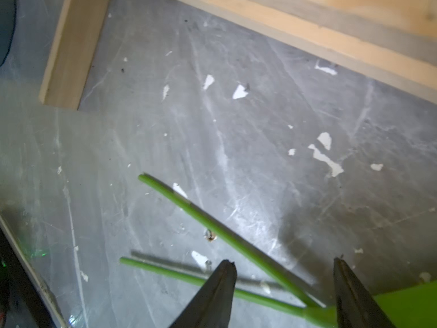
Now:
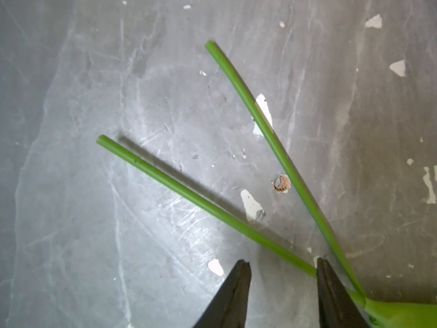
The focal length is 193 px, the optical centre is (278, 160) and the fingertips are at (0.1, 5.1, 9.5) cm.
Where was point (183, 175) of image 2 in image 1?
[162, 259]
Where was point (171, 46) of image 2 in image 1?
[131, 190]
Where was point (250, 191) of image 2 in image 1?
[196, 250]
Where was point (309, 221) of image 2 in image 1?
[241, 253]
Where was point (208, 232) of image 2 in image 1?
[187, 293]
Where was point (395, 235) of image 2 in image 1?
[319, 227]
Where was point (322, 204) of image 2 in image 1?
[243, 233]
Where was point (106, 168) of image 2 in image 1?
[133, 275]
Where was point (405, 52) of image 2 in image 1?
[237, 78]
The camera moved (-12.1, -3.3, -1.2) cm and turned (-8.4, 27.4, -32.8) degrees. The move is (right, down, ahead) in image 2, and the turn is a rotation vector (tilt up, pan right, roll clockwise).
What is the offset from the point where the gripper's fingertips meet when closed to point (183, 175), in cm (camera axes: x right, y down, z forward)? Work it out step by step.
Match in image 1: (162, 259)
Lens distortion: small
Without the rotation = (162, 259) rotated by (8.4, -27.4, 32.8) degrees = (-83, 119)
Disparity in x = -83 - 183 = -266 px
Pixels from centre = -83 - 278 = -361 px
Depth = (focal length * move right - pixels from centre * move ahead) / disparity = (193 * (-12.1) - (-361) * (-1.2)) / (-266) = (-2335.3 - 433.2) / (-266) = -2768.5 / (-266) = 10.4 cm
Right of the camera = (x - centre x) * depth / focal length = (183 - 278) * 10.4 / 193 = -5.1 cm
Down from the camera = (y - centre y) * depth / focal length = (175 - 160) * 10.4 / 193 = 0.8 cm
Offset = (right, down, depth) - fingertips = (-5.1, 0.8, 10.4) - (0.1, 5.1, 9.5) = (-5.2, -4.3, 0.9) cm
Is that point where the fingertips would close? no
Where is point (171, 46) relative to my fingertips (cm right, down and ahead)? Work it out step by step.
Match in image 1: (131, 190)
Lens distortion: small
Without the rotation = (131, 190) rotated by (8.4, -27.4, 32.8) degrees = (-107, -27)
Disparity in x = -107 - 171 = -278 px
Pixels from centre = -107 - 278 = -385 px
Depth = (focal length * move right - pixels from centre * move ahead) / disparity = (193 * (-12.1) - (-385) * (-1.2)) / (-278) = (-2335.3 - 462) / (-278) = -2797.3 / (-278) = 10.1 cm
Right of the camera ~ -5.7 cm
Down from the camera ~ -5.5 cm
Offset = (right, down, depth) - fingertips = (-5.7, -5.5, 10.1) - (0.1, 5.1, 9.5) = (-5.8, -10.6, 0.6) cm
Is that point where the fingertips would close? no
